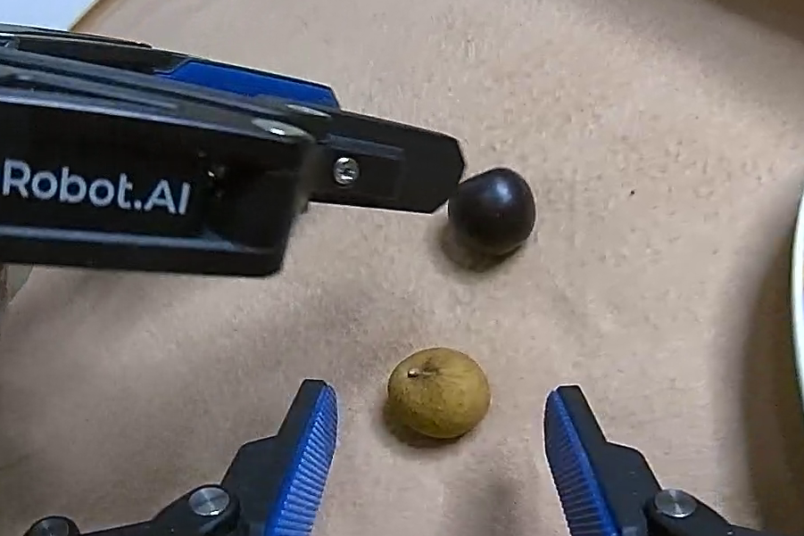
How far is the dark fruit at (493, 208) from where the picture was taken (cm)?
Around 16.2cm.
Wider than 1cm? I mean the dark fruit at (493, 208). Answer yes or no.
yes
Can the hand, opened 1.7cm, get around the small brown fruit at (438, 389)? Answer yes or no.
no
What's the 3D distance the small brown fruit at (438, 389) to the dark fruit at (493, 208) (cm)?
Around 5.6cm, point to point.
